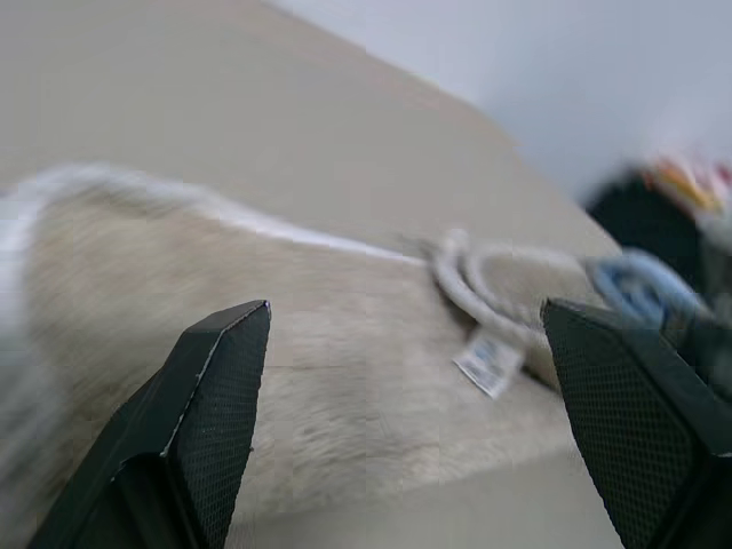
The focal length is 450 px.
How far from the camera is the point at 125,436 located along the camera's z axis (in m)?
0.060

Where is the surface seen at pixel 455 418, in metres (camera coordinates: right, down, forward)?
(0.035, 0.056, 0.179)

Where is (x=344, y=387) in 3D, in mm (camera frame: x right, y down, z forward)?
(-7, 38, 155)

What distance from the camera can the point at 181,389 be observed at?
2.57 inches

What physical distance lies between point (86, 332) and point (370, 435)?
88mm

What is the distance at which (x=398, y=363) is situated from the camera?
182mm

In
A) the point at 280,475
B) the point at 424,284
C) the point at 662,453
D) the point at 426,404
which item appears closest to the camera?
the point at 662,453

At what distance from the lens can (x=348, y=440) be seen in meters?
0.140

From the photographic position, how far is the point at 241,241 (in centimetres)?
18.2

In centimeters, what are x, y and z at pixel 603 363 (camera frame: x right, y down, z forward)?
(4.1, 1.5, 7.8)

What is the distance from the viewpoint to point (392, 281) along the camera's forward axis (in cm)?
22.7

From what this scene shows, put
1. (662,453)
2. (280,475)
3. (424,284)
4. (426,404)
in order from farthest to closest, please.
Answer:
1. (424,284)
2. (426,404)
3. (280,475)
4. (662,453)

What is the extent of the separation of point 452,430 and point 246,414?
10.8cm

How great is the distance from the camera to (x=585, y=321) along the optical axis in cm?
8.6

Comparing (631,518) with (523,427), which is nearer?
(631,518)

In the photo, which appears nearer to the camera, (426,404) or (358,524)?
(358,524)

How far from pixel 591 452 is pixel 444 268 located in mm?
171

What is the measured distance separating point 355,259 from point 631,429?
16.5 centimetres

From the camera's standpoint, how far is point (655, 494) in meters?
0.064

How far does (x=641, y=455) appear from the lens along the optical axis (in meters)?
0.067

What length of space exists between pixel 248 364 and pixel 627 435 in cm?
6.8

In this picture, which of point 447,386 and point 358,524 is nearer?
point 358,524
